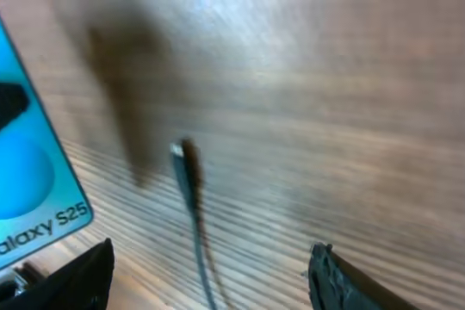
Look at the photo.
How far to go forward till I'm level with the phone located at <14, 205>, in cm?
6.2 cm

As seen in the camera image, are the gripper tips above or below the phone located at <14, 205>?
below

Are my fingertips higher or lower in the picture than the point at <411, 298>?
higher

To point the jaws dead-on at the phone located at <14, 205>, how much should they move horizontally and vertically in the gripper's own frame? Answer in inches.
4.6 in to the left, 0.9 in down

